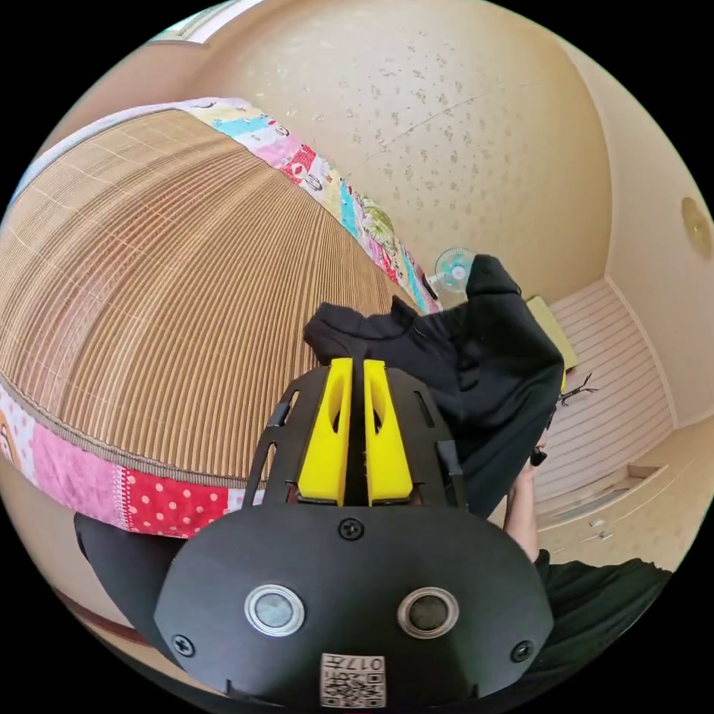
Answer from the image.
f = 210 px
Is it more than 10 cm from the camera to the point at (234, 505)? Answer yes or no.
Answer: yes
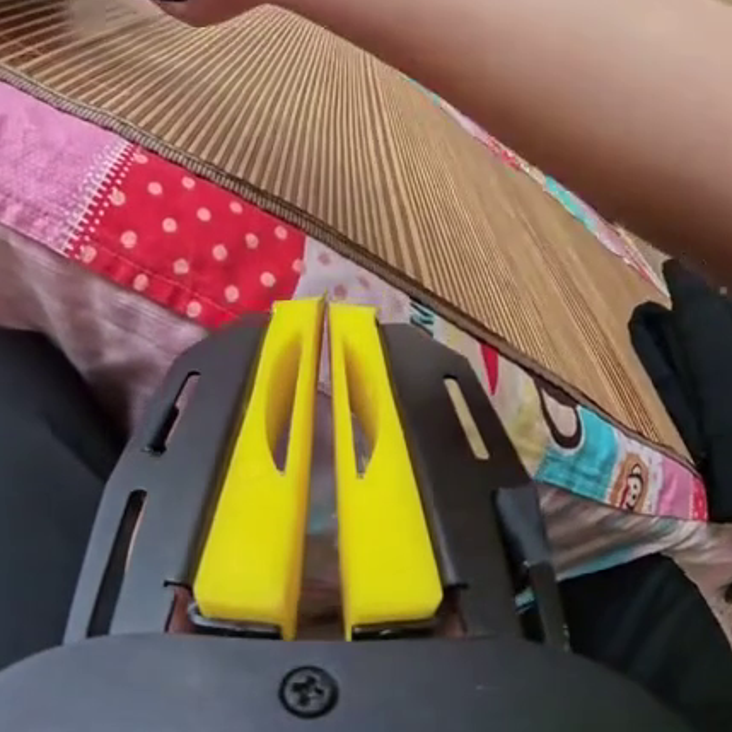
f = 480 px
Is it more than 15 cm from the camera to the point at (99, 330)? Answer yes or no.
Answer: yes
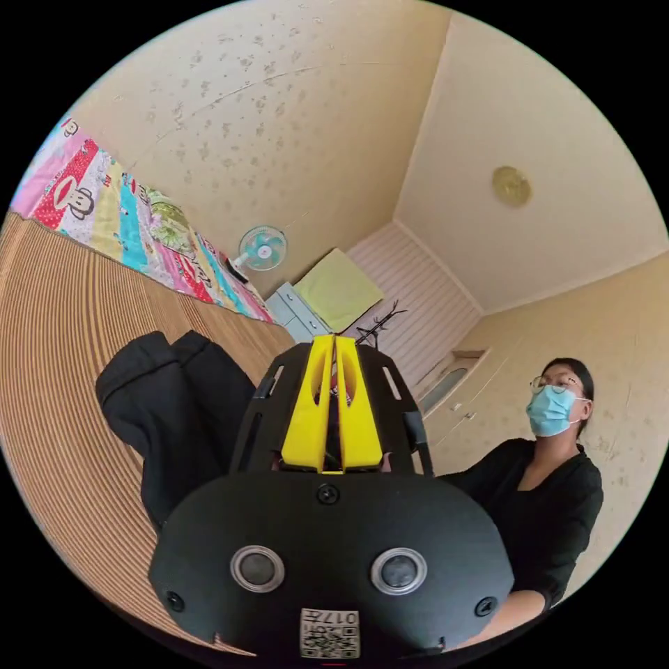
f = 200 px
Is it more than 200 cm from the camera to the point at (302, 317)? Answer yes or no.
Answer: yes
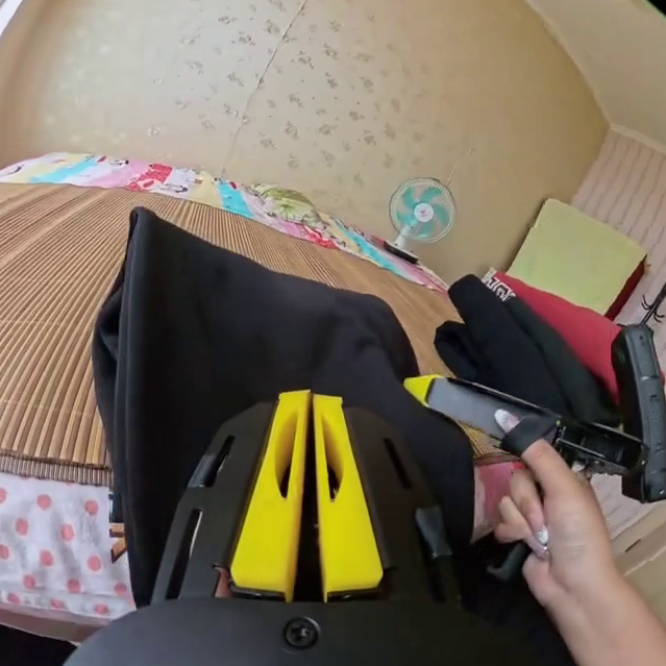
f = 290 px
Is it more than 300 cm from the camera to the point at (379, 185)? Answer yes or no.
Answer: no
